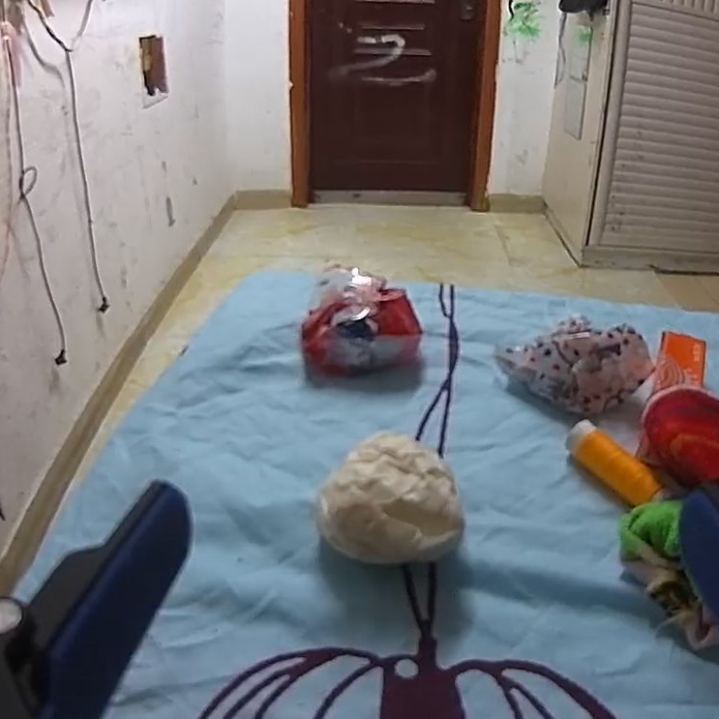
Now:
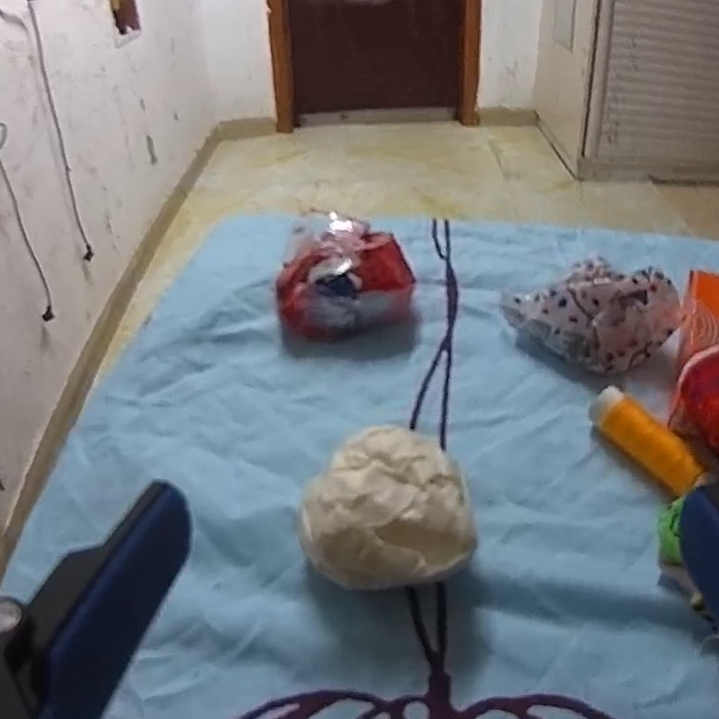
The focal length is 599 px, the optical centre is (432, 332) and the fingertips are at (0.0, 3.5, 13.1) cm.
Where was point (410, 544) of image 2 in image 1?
[410, 520]
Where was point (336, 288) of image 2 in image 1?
[355, 331]
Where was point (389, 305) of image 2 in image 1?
[399, 349]
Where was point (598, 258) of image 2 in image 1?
[581, 318]
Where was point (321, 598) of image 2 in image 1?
[329, 573]
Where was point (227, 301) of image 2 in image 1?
[257, 338]
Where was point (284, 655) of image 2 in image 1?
[294, 617]
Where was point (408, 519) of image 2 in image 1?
[409, 500]
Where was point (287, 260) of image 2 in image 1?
[313, 307]
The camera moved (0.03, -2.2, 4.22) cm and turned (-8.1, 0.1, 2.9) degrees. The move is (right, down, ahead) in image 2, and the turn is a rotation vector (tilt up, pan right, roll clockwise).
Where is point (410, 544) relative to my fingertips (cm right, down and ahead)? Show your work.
In image 1: (410, 520)
Lens distortion: small
Without the rotation = (410, 520) rotated by (8.1, -0.1, -2.9) degrees = (417, 431)
Disparity in y = 431 - 544 = -113 px
Pixels from centre = 431 - 332 = 99 px
Depth = (focal length * move down - pixels from centre * move ahead) / disparity = (599 * (-2.2) - 99 * 4.22) / (-113) = (-1317.8 - 417.78) / (-113) = -1735.58 / (-113) = 15.4 cm
Right of the camera ~ -0.6 cm
Down from the camera ~ 5.7 cm
Offset = (right, down, depth) - fingertips = (-0.6, 5.7, 15.4) - (0.0, 3.5, 13.1) = (-0.6, 2.2, 2.3) cm
Between the fingers? no
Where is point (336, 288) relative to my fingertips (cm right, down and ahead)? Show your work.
In image 1: (355, 331)
Lens distortion: small
Without the rotation = (355, 331) rotated by (8.1, -0.1, -2.9) degrees = (351, 250)
Disparity in y = 250 - 288 = -38 px
Pixels from centre = 250 - 332 = -82 px
Depth = (focal length * move down - pixels from centre * move ahead) / disparity = (599 * (-2.2) - (-82) * 4.22) / (-38) = (-1317.8 - (-346.04)) / (-38) = -971.76 / (-38) = 25.6 cm
Right of the camera = (x - centre x) * depth / focal length = (336 - 432) * 25.6 / 599 = -4.1 cm
Down from the camera = (y - centre y) * depth / focal length = (288 - 332) * 25.6 / 599 = -1.9 cm
Offset = (right, down, depth) - fingertips = (-4.1, -1.9, 25.6) - (0.0, 3.5, 13.1) = (-4.1, -5.4, 12.5) cm
Between the fingers? no
